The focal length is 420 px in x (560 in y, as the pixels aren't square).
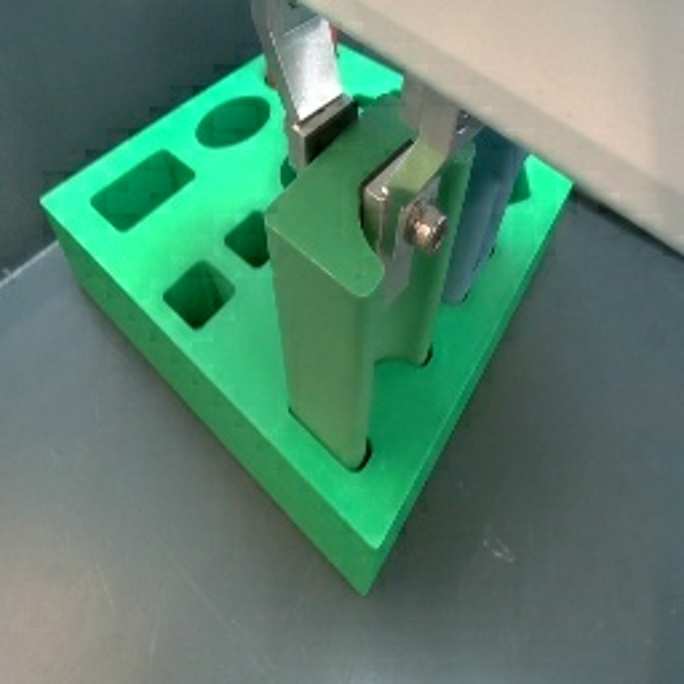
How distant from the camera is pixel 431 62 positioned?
0.077m

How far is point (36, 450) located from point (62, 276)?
0.097m

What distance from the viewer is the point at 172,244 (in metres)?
0.216

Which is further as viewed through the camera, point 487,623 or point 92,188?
point 92,188

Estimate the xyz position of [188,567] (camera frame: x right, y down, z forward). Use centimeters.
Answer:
(-6.6, 7.7, 18.9)

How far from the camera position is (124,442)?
0.710 feet

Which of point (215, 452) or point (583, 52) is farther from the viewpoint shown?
point (215, 452)

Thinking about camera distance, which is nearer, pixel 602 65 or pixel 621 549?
pixel 602 65

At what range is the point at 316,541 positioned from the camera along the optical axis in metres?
0.189

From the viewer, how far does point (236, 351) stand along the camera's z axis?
0.608ft

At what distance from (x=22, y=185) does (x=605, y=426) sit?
1.214ft

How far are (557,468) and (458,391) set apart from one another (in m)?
0.083

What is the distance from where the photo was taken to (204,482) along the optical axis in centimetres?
20.8

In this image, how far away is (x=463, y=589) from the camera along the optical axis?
18.9 cm

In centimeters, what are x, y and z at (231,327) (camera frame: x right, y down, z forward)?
(-4.7, -0.5, 19.1)

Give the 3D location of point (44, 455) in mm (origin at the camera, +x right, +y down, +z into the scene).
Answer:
(-148, 44, 211)

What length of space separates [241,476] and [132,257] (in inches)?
3.94

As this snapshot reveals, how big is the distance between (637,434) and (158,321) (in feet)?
0.844

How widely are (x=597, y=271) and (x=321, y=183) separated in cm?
25.3

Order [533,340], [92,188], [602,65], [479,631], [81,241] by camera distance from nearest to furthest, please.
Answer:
1. [602,65]
2. [479,631]
3. [81,241]
4. [92,188]
5. [533,340]

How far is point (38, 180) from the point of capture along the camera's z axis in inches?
10.64

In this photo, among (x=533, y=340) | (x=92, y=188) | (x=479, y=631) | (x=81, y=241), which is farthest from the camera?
(x=533, y=340)

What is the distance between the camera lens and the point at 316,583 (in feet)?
0.615
